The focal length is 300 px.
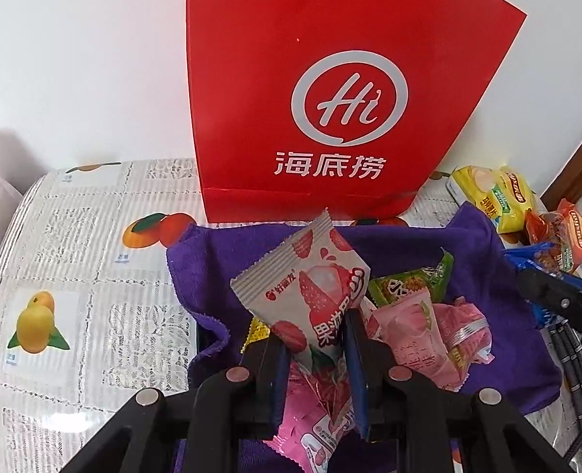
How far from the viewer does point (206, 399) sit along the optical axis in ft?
0.209

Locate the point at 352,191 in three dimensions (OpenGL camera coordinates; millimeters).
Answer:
(59, 44, -279)

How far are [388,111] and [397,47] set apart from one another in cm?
5.4

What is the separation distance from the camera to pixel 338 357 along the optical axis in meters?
0.108

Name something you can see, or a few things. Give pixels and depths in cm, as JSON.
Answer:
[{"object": "strawberry packet", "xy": [307, 293], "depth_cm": 11.1}]

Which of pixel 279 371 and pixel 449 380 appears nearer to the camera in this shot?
pixel 279 371

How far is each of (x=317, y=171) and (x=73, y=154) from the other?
337mm

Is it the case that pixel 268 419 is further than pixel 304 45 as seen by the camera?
No

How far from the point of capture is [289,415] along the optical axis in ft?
0.471

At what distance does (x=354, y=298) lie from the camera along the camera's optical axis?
12.0cm

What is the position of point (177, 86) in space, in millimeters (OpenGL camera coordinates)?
(-129, 165, -283)

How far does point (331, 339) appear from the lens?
107mm

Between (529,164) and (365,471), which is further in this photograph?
(529,164)

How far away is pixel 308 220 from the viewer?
317 mm

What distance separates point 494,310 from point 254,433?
300 millimetres

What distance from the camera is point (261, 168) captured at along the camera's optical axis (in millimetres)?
244

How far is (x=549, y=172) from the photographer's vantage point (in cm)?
44.7

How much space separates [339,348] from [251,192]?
0.192m
